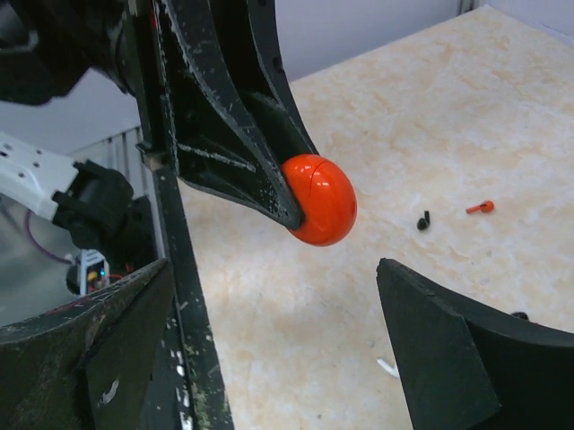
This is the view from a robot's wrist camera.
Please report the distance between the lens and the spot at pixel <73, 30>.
8.4 in

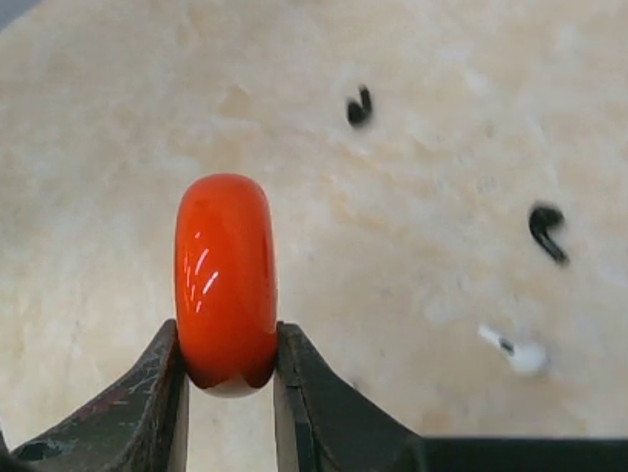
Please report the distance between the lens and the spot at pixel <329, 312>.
12.7 in

